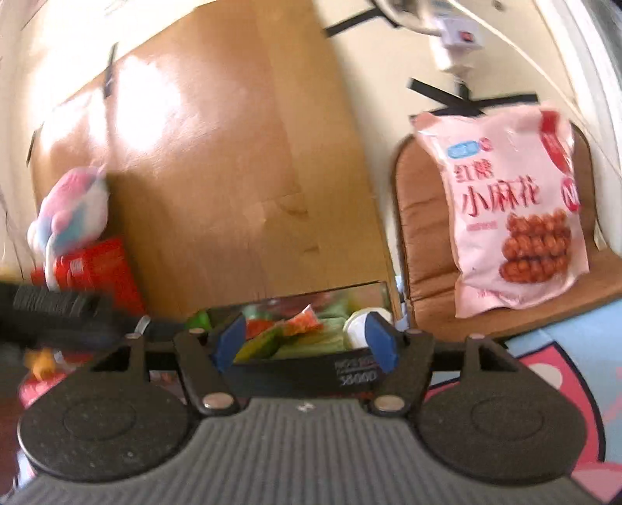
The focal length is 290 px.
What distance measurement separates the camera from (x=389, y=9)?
25.4 centimetres

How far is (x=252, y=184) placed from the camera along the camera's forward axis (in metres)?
0.387

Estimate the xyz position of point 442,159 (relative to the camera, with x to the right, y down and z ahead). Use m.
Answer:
(0.149, -0.095, 0.271)

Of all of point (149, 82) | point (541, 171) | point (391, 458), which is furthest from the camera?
point (149, 82)

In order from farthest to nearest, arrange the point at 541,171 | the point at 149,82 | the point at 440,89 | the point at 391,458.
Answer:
the point at 149,82
the point at 440,89
the point at 541,171
the point at 391,458

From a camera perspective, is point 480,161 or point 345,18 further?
point 345,18

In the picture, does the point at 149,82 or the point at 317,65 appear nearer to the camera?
the point at 317,65

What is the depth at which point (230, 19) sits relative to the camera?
0.351 meters

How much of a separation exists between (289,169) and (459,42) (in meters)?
0.285

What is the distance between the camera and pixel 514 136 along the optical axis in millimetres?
240

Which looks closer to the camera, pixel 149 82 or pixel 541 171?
pixel 541 171

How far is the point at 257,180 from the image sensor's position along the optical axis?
0.384 m

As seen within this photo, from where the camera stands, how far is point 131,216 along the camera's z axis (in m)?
0.452

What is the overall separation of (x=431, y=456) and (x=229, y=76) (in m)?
0.457

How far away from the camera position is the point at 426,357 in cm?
7.4

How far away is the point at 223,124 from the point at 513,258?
0.407 metres

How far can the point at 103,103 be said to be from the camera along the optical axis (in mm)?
433

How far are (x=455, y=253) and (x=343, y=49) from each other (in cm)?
31.7

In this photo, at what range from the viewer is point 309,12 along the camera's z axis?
0.335 meters

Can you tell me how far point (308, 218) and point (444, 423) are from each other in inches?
13.67

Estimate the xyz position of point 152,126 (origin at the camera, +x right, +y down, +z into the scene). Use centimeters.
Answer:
(-25.5, -20.8, 41.3)

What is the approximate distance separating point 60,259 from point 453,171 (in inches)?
21.45

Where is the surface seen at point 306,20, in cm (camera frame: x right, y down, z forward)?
(0.6, -34.7, 33.7)
